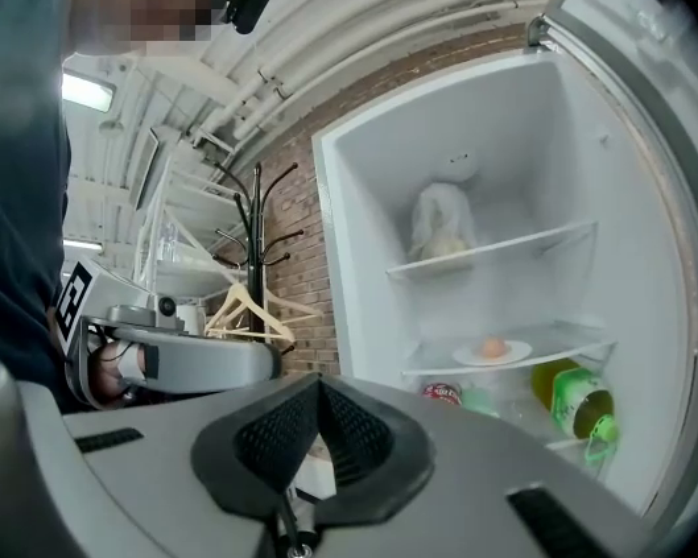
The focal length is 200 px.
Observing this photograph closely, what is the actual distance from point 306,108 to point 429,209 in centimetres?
139.3

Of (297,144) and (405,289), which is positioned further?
(297,144)

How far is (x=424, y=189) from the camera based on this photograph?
0.447 metres

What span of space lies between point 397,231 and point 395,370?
404mm

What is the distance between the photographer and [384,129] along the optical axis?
293 mm

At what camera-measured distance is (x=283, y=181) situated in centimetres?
121.1

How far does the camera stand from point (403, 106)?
25.0 cm

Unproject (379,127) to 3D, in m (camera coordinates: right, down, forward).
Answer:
(0.056, -0.252, 0.287)

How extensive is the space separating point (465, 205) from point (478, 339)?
0.382 m

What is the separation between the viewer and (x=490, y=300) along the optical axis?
52.6 centimetres

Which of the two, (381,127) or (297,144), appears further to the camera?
(297,144)

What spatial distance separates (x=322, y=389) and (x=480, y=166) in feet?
1.738

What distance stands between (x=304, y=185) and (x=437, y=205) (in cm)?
91.7

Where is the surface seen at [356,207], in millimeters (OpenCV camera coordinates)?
(15, -123, 334)

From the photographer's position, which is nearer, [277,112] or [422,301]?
[422,301]

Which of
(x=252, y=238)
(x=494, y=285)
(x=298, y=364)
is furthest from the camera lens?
(x=298, y=364)

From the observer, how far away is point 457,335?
0.562 m

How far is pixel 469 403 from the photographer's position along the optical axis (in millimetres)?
419

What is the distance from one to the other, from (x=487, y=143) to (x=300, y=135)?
1.283 meters

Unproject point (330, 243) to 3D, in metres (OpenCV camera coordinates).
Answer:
(-0.027, -0.052, 0.288)

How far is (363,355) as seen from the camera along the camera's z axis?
0.254m

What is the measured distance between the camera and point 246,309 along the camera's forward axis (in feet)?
1.900

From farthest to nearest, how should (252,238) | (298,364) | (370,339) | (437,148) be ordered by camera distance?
1. (298,364)
2. (252,238)
3. (437,148)
4. (370,339)
